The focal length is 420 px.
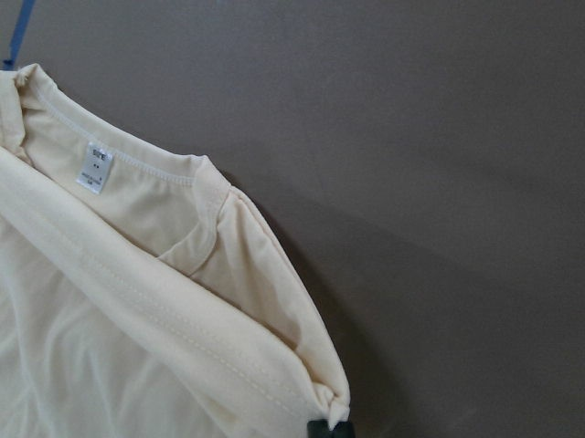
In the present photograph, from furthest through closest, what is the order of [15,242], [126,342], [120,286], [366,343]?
[15,242], [126,342], [120,286], [366,343]

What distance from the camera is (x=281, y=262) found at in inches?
7.64

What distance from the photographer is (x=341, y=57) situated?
0.651 feet

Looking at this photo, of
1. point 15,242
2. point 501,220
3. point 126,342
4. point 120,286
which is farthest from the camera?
point 15,242

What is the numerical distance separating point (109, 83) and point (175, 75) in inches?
1.86

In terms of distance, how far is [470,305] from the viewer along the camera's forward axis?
0.586 ft

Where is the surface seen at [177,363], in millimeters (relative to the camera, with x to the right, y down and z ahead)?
(-54, 68, 197)

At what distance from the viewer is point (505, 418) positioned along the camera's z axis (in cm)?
17.5

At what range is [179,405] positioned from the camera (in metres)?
0.22

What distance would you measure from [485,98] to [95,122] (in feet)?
0.70

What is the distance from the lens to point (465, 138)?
17.9cm

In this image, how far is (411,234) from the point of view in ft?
0.61

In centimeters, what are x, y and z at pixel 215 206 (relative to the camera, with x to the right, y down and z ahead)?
(-4.0, -0.6, 21.6)

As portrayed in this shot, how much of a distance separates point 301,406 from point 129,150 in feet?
0.55

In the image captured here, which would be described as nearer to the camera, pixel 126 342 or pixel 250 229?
pixel 250 229

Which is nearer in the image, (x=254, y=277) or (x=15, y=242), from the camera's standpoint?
(x=254, y=277)

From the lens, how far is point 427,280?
18.5 centimetres

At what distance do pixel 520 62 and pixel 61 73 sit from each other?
25.7cm

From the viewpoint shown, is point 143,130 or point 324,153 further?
point 143,130

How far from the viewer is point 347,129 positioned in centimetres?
19.7

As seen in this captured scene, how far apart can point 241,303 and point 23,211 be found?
15.1 cm

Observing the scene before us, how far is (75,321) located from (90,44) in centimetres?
16.8

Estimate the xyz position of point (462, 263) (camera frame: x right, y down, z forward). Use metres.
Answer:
(0.072, 0.019, 0.179)
